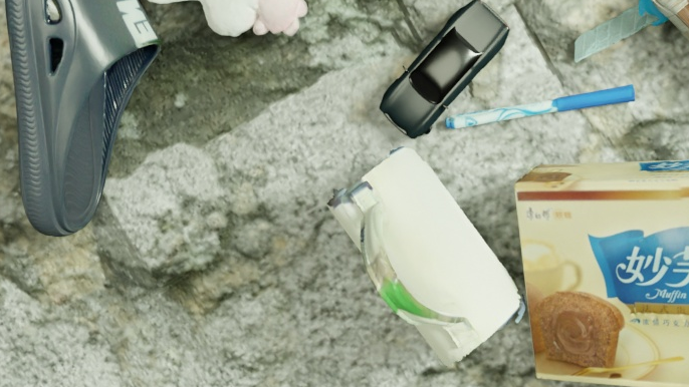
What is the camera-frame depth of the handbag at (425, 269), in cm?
63.5
